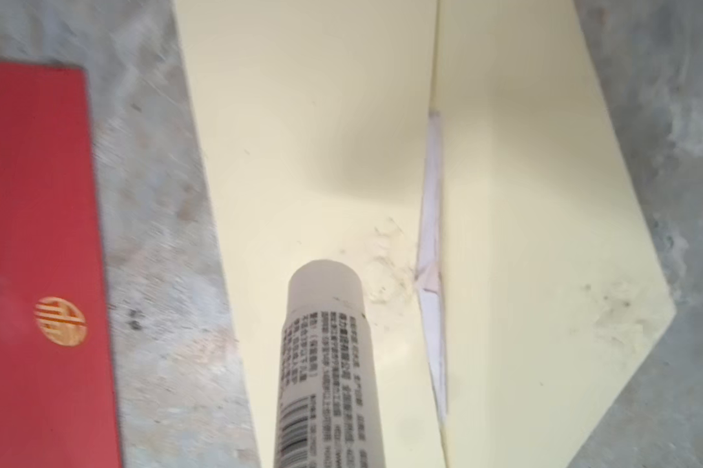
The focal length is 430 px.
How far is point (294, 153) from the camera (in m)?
0.173
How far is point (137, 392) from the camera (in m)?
0.227
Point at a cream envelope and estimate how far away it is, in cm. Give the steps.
Location: (336, 43)
Opposite edges: (225, 276), (632, 191)
Size in pixels = sqrt((632 - 225)**2 + (276 - 191)**2) = 416 px
True size ~ 16.2 cm
Distance from the camera = focal length * true size / size in pixels = 430 * 16.2 / 416 = 16.7 cm
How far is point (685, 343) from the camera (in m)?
0.169
